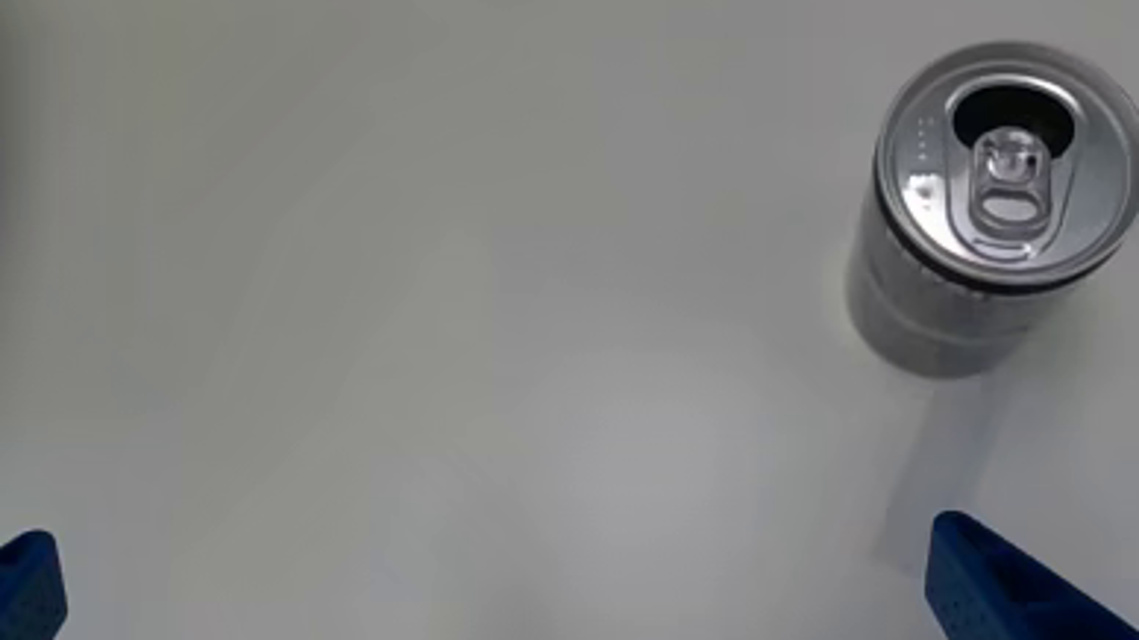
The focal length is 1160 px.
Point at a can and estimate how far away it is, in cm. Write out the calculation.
Location: (981, 198)
Opposite edges: (870, 182), (1115, 243)
Apparent size = sqrt((1115 - 870)**2 + (243 - 182)**2) = 252 px
Real size ~ 4.8 cm
Distance from the camera = focal length * real size / apparent size = 1160 * 4.8 / 252 = 22.1 cm
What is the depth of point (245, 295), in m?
0.378
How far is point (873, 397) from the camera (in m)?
0.324
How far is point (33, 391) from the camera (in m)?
0.386
